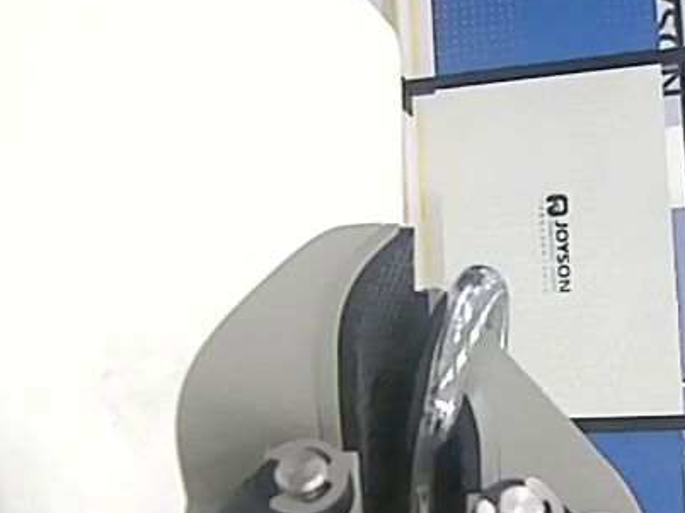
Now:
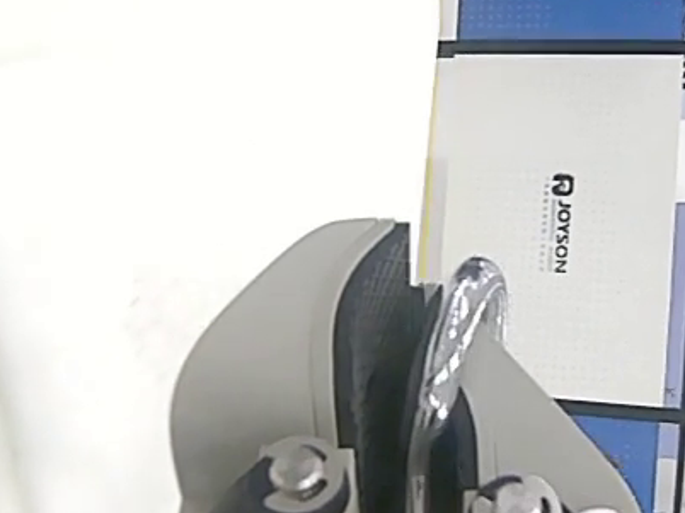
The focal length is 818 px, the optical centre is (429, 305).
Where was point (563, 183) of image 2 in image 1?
[557, 203]
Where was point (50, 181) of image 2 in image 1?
[7, 266]
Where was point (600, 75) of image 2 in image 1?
[582, 93]
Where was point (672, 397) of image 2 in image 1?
out of view
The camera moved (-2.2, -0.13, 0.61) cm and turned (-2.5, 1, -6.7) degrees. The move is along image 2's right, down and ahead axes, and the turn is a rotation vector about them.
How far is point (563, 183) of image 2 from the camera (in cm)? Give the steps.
Same point in image 1: (557, 203)
Lens distortion: small
With the camera's turn undone = (557, 203) rotated by (2.5, -1, 6.7) degrees = (556, 182)
Parallax in x = 556 - 563 = -7 px, too small to triangulate
Depth by eye ≈ 325.0 cm
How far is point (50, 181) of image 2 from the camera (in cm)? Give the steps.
Same point in image 1: (7, 266)
Lens distortion: too large to triangulate
Depth by eye ≈ 27.3 cm
